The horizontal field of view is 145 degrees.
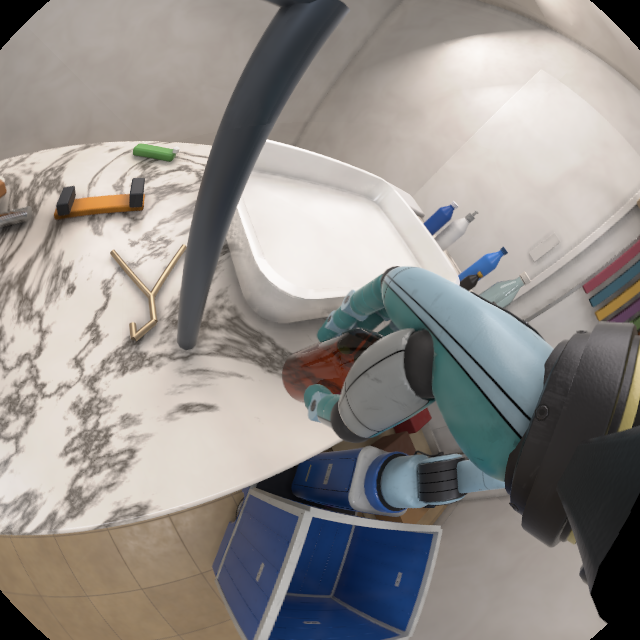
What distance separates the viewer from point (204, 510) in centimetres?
81.1

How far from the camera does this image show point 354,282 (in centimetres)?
52.3

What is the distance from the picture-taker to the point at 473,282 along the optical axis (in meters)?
0.766

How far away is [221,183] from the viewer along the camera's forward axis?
0.117m

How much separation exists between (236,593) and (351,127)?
2.924 m

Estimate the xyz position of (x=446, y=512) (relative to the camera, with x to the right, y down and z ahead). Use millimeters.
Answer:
(967, 1471, 1361)

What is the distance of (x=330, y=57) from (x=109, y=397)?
291.9cm

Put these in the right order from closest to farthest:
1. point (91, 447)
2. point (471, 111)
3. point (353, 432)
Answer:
point (353, 432) → point (91, 447) → point (471, 111)

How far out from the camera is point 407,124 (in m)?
1.383

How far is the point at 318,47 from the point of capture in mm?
64

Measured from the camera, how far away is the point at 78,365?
0.654ft

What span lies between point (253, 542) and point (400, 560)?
551 millimetres

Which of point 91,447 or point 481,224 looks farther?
point 481,224

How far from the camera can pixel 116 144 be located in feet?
1.216

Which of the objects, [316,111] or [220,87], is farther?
[316,111]

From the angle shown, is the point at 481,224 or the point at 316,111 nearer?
the point at 481,224

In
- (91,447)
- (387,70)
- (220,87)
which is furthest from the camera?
(220,87)

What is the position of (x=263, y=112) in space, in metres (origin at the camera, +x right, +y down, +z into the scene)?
(-0.026, -0.096, 0.087)

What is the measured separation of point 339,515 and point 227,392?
1.547 feet

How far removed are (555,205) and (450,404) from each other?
154.6cm

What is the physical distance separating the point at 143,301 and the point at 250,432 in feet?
0.739

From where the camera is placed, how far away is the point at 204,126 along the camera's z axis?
1.756 metres

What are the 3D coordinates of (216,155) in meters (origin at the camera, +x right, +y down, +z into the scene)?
(-0.054, -0.085, 0.104)
